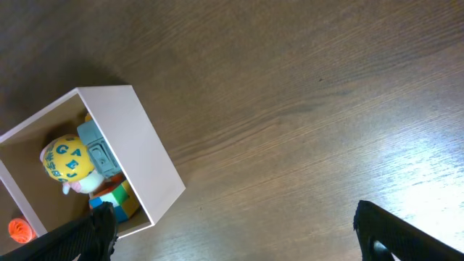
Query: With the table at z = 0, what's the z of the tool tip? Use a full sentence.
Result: The tool tip's height over the table is 0.252 meters.
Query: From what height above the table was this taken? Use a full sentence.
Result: The lens's height over the table is 0.336 meters.
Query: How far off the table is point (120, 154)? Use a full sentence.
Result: Measured up from the table, point (120, 154) is at 0.097 meters.
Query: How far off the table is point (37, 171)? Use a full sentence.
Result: Point (37, 171) is 0.060 meters above the table.
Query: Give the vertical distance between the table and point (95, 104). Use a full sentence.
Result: Measured up from the table, point (95, 104) is at 0.093 meters.
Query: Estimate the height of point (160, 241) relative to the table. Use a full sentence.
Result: Point (160, 241) is 0.000 meters above the table.
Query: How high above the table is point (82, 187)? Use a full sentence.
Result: Relative to the table, the height of point (82, 187) is 0.049 meters.
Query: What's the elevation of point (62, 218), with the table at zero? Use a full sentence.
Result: Measured up from the table, point (62, 218) is at 0.065 meters.
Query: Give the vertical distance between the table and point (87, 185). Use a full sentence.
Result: Point (87, 185) is 0.046 meters above the table.
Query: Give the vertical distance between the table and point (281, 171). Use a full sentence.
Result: Relative to the table, the height of point (281, 171) is 0.000 meters.
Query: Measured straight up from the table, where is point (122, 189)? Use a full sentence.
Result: Point (122, 189) is 0.046 meters above the table.
